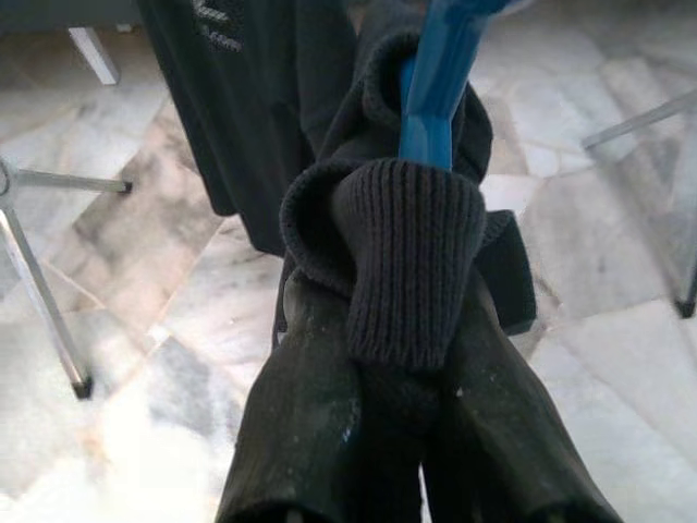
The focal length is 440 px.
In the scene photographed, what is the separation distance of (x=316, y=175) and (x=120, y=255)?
90.8 centimetres

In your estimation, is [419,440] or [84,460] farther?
[84,460]

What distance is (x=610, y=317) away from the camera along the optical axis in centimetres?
76.4

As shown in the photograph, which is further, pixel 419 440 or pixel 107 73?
pixel 107 73

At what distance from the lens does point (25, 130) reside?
1.052m

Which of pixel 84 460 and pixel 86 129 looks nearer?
pixel 84 460

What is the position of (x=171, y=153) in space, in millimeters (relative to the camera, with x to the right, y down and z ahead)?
(-402, -247, 989)

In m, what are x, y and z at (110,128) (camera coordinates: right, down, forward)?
(-0.569, -0.319, 1.038)

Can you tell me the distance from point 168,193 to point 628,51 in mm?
1191

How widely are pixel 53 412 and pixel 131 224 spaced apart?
37.4cm

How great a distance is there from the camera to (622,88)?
1049 millimetres

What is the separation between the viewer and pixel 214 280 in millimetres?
824

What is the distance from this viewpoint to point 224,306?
0.797 meters

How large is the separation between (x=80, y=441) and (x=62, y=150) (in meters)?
0.675

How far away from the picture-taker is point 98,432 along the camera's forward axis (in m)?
0.699

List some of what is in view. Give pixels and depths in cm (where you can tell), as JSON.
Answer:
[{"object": "blue hanger", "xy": [436, 88]}, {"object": "black knit garment", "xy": [408, 263], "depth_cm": 5.8}]

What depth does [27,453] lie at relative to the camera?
69.0cm

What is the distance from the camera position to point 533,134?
98.8cm
